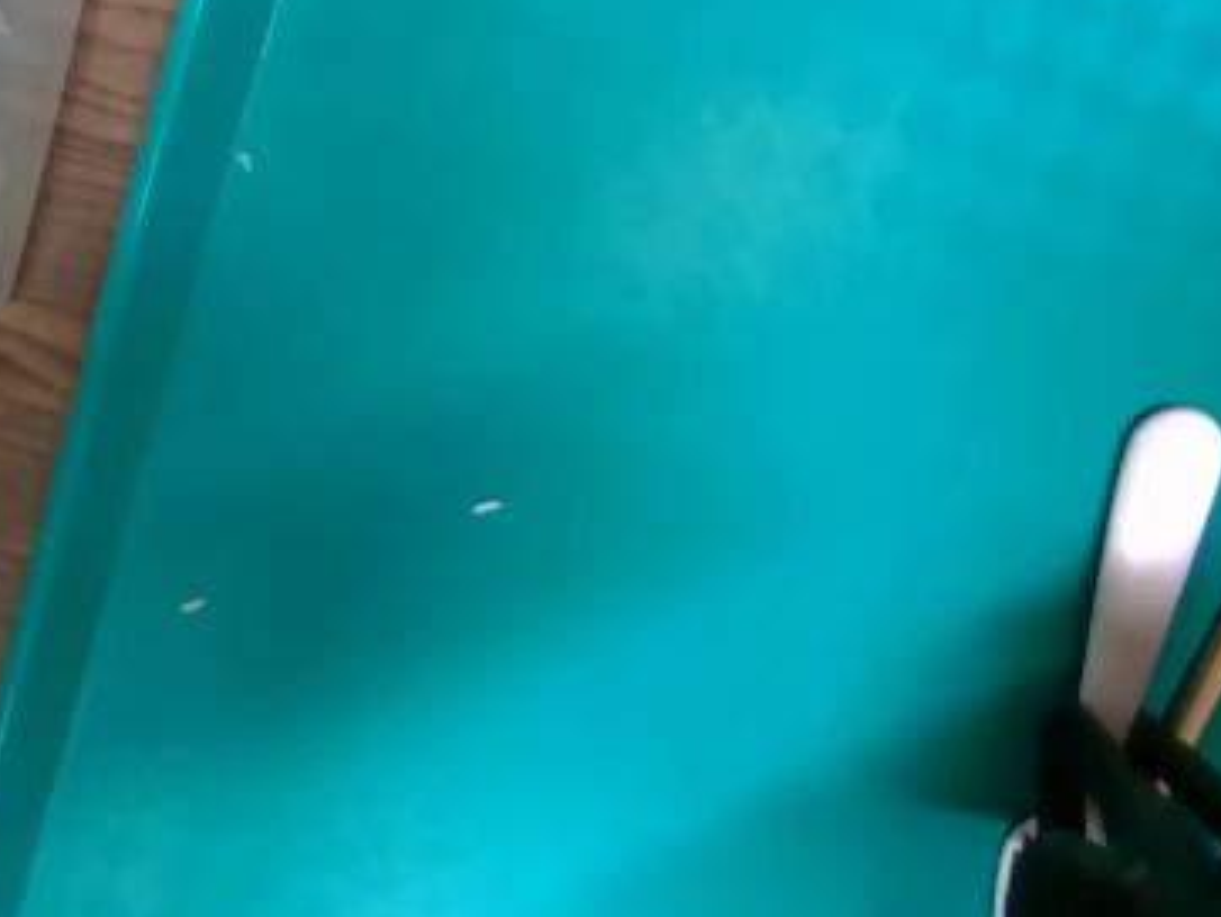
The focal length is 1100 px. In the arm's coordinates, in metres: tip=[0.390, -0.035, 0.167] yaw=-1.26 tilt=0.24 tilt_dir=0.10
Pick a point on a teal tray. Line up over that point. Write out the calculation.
Teal tray: pixel (706, 214)
Spot straight below the gripper: (447, 472)
Offset right in the picture: about 0.059 m
Offset up in the picture: about 0.060 m
Picture right, in the arm's axes = (cos(yaw), sin(yaw)) = (cos(-1.26), sin(-1.26)) = (0.306, -0.952)
Picture up, in the arm's axes = (-sin(yaw), cos(yaw)) = (0.952, 0.306)
Move = offset right * picture right + offset up * picture up = 0.059 * (0.306, -0.952) + 0.060 * (0.952, 0.306) = (0.075, -0.038) m
Goal = tip + move = (0.390, -0.035) + (0.075, -0.038) = (0.465, -0.073) m
Distance to move = sqrt(0.075^2 + (-0.038)^2) = 0.084 m
Lined up before the move (within 0.02 m)? 0.084 >= 0.02, so no
